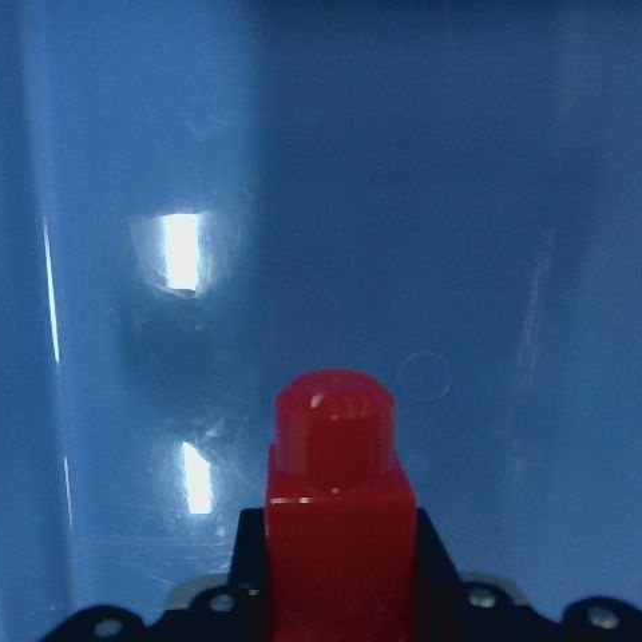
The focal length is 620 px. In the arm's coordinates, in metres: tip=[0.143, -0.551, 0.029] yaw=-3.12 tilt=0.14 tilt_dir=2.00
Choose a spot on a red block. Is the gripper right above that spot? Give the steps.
Red block: at (335, 514)
Going straight down, the gripper lands at: (332, 545)
Gap right in the picture ≈ -0.003 m
Gap up in the picture ≈ 0.027 m
Picture right, in the arm's axes = (cos(yaw), sin(yaw)) = (cos(-3.12), sin(-3.12)) = (-1.000, -0.022)
Picture up, in the arm's axes = (-sin(yaw), cos(yaw)) = (0.022, -1.000)
Move = gap right × picture right + gap up × picture up = -0.003 × (-1.000, -0.022) + 0.027 × (0.022, -1.000) = (0.004, -0.027) m
New position = tip + move = (0.143, -0.551) + (0.004, -0.027) = (0.147, -0.578) m
Length of the move = √(0.004² + (-0.027)²) = 0.027 m
Lined up (within 0.02 m)? 0.027 ≥ 0.02, so no
